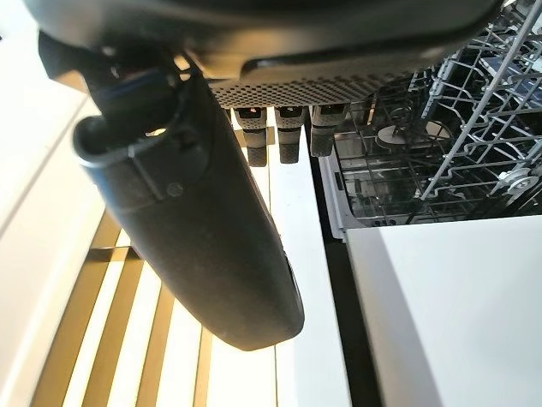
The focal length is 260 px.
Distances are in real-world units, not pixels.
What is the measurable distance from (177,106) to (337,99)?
4.9 cm

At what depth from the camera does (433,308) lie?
0.25m

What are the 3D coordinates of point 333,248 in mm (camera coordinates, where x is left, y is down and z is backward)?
(-69, 50, -286)

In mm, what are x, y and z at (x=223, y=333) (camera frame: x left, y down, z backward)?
(15, 41, -80)

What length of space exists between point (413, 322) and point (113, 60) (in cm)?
28.9

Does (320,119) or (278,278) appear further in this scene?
(320,119)

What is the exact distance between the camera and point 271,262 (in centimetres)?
7.3

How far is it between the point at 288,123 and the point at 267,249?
0.11 metres

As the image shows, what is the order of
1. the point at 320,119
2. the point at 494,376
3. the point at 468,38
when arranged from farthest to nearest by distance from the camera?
1. the point at 494,376
2. the point at 320,119
3. the point at 468,38

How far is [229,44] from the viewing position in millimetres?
46

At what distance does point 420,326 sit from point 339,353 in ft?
0.28

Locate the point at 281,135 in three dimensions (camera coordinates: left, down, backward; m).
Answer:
(-0.007, -0.043, -0.167)

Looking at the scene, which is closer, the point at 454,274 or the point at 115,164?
the point at 115,164

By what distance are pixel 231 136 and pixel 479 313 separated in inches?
12.24

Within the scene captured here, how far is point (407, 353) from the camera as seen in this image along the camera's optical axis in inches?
8.86

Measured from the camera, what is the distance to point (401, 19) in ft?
0.14

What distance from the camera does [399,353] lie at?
0.23 metres

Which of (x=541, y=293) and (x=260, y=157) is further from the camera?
(x=541, y=293)

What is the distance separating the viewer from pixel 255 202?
0.213 ft

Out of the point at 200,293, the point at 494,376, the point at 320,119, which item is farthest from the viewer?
the point at 494,376

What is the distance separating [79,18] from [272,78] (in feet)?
0.11

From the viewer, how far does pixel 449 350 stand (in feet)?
0.75

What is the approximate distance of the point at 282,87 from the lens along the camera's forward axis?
0.231ft
